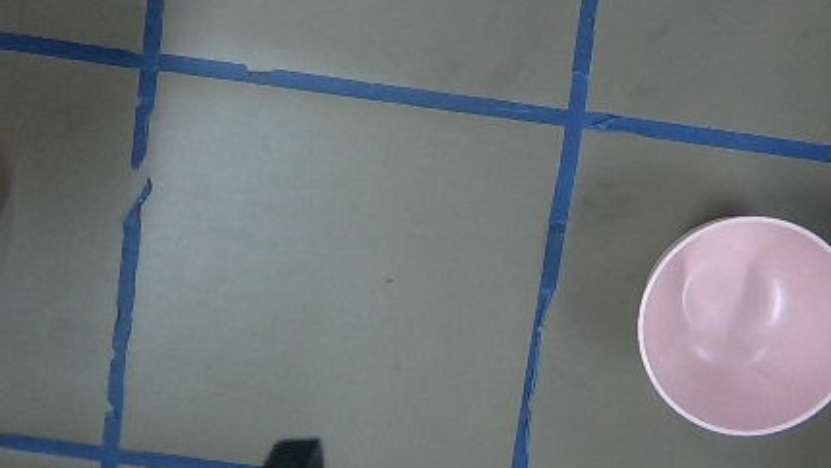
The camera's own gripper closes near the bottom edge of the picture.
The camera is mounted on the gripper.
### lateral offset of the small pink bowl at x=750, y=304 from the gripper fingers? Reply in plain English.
Just about 11.7 cm right.

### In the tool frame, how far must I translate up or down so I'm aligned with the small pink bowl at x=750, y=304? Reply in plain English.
It's 8.2 cm down in the gripper's frame.

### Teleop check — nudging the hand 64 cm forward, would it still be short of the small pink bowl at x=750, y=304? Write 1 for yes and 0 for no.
0

